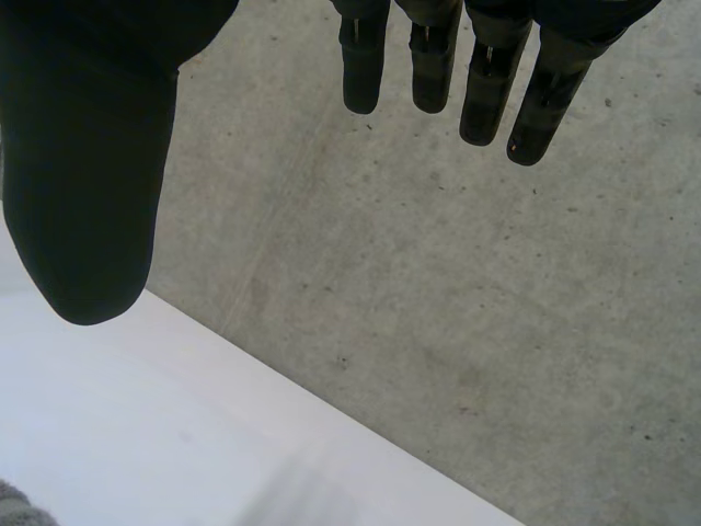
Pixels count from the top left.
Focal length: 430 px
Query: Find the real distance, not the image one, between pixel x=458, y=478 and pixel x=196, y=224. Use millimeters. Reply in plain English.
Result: 599 millimeters
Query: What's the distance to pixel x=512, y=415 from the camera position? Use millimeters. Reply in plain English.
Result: Roughly 644 millimeters from the viewpoint.
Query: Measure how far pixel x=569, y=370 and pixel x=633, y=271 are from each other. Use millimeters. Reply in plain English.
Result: About 166 millimeters apart.
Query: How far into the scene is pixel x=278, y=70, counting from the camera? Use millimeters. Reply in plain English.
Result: Somewhere near 700 millimeters.
